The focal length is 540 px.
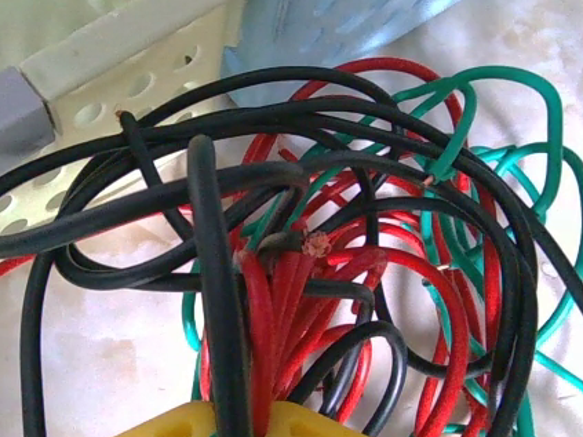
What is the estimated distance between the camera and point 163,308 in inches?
6.48

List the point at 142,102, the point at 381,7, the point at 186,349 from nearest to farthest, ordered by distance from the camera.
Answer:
1. the point at 142,102
2. the point at 186,349
3. the point at 381,7

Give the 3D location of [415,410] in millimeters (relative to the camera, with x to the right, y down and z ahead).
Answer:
(37, 57, 165)

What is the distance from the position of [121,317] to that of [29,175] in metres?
0.071

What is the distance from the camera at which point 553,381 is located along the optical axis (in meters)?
0.177

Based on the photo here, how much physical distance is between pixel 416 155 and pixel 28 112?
81mm

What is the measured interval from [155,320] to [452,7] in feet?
0.593

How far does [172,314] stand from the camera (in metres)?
0.164

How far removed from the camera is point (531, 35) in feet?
0.790

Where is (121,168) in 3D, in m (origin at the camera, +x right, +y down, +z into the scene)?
(-0.035, -0.010, 0.109)

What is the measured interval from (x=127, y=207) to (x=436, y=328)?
132 millimetres

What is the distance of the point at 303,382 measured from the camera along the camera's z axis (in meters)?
0.099

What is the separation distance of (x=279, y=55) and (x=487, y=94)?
3.93 inches

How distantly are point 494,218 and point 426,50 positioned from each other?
0.125m

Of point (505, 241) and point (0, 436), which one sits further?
point (0, 436)

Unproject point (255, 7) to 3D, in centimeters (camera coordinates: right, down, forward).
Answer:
(-1.0, -5.6, 14.4)

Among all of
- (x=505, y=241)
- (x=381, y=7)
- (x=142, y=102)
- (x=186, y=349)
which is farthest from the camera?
(x=381, y=7)

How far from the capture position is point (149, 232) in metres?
0.174

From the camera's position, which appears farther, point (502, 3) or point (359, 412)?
point (502, 3)

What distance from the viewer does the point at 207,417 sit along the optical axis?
0.081 meters

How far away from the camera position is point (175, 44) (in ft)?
0.424

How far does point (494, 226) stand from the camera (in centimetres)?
11.9

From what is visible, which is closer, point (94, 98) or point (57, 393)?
point (94, 98)
